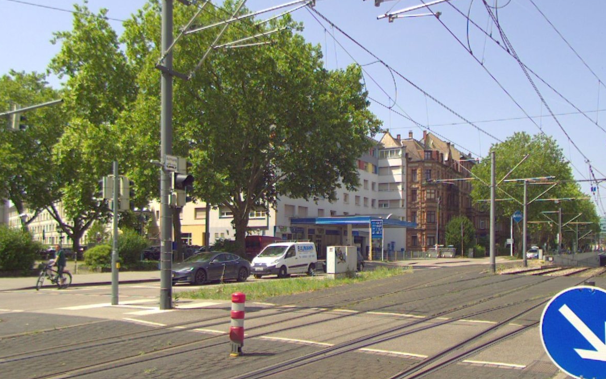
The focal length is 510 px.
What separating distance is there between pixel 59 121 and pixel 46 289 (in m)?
39.2

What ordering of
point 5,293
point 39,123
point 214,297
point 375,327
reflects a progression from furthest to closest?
1. point 39,123
2. point 5,293
3. point 214,297
4. point 375,327

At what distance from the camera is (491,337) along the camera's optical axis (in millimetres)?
7937

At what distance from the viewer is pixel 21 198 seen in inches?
2122

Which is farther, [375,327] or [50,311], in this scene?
[50,311]

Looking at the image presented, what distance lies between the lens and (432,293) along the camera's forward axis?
14738 millimetres

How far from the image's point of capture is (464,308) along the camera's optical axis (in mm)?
11363

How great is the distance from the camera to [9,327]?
825 centimetres

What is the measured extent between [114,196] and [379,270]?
570 inches

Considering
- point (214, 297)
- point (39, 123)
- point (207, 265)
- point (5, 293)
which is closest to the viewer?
point (214, 297)

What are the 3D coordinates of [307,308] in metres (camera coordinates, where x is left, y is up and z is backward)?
(-0.11, -2.56, -11.24)

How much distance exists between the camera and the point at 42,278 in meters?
20.7

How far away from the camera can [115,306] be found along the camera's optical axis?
1094 cm

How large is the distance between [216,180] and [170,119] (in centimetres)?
684

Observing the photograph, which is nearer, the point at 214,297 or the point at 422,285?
the point at 214,297

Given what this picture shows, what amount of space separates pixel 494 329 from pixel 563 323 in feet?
18.8

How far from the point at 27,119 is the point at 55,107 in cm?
500

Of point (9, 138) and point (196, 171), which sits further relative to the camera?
point (9, 138)

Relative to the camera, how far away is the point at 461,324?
9082mm

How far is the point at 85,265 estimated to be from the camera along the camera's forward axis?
28.6 m

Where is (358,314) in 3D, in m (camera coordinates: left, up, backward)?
(-1.14, -2.46, -10.25)

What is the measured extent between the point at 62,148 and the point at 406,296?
1510 inches

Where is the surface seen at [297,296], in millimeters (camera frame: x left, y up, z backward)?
(137, -2756, -13446)
